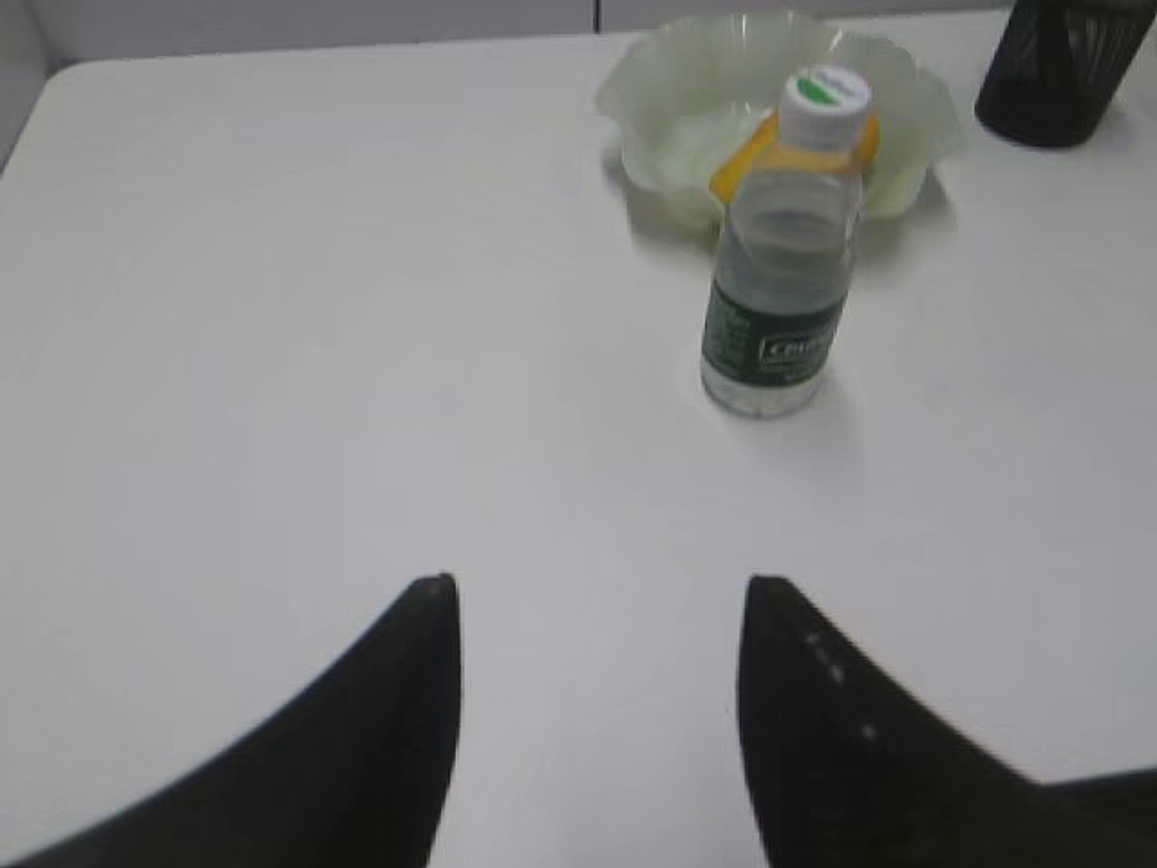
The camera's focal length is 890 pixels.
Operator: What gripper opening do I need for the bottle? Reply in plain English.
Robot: From the image, the width of the bottle is estimated at 5.4 centimetres.
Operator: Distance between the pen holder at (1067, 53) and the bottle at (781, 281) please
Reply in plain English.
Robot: The 3D distance between the pen holder at (1067, 53) and the bottle at (781, 281) comes to 31.4 centimetres.
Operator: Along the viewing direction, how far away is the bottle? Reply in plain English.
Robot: From the lens, the bottle is about 37.0 centimetres away.
